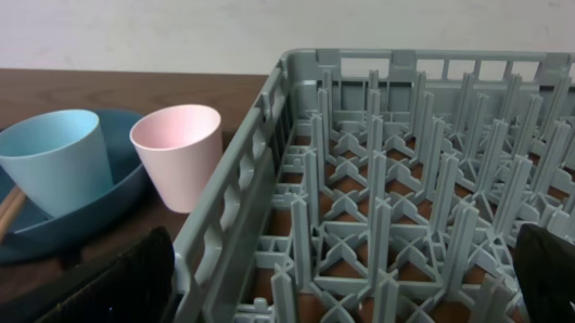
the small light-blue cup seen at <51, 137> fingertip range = 0.341 m
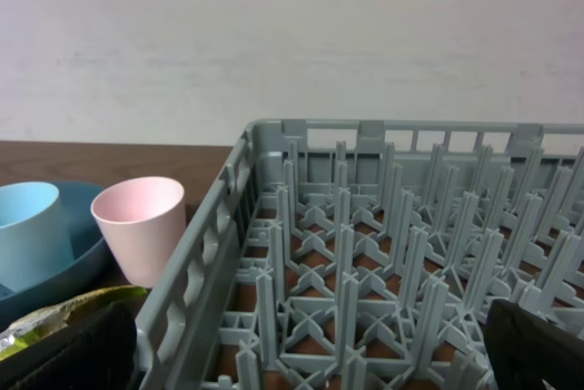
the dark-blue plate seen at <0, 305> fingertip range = 0.277 m
